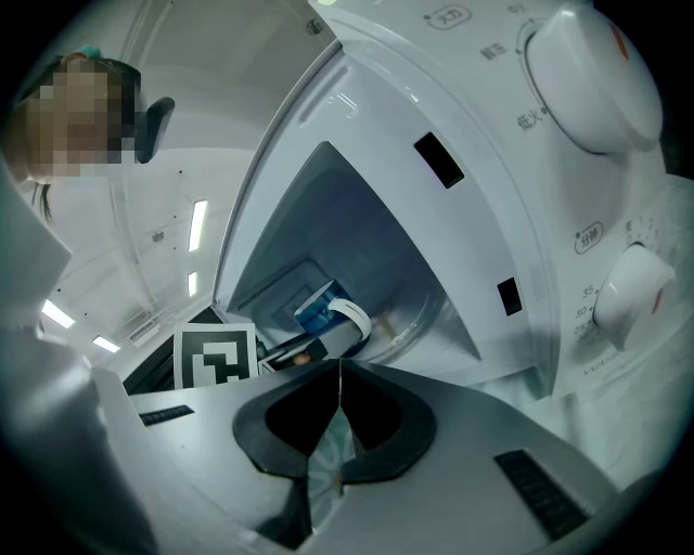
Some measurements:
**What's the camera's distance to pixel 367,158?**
65 millimeters

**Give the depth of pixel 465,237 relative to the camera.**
64 millimeters

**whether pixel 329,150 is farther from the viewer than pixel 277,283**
no

